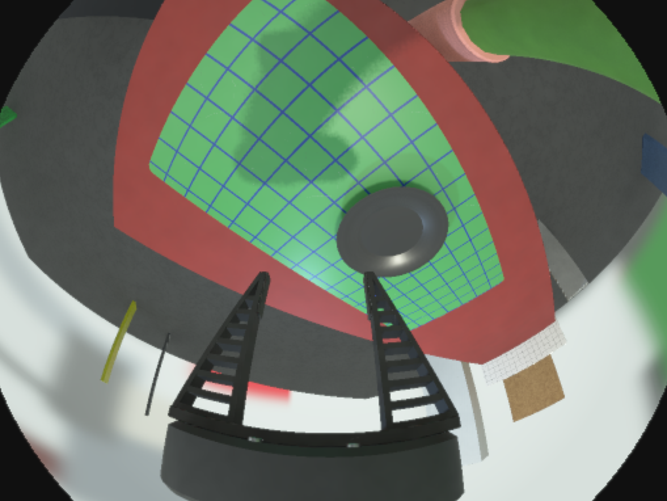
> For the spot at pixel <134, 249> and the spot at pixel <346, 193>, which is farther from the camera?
The spot at pixel <134, 249> sits farther back.
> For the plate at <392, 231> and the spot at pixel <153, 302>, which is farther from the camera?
The spot at pixel <153, 302> sits farther back.
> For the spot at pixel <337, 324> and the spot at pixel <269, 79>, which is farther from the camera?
The spot at pixel <337, 324> sits farther back.
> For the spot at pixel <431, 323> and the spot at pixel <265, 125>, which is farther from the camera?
The spot at pixel <431, 323> sits farther back.
